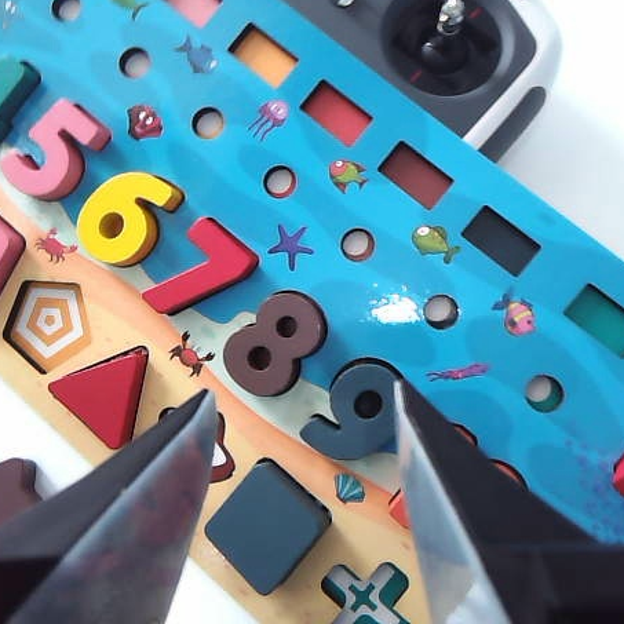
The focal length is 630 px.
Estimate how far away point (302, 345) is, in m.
0.221
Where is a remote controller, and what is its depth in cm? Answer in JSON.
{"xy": [444, 39], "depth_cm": 25.7}
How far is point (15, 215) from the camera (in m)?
0.248
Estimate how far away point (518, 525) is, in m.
0.084
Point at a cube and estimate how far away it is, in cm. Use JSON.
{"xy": [267, 525], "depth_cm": 21.8}
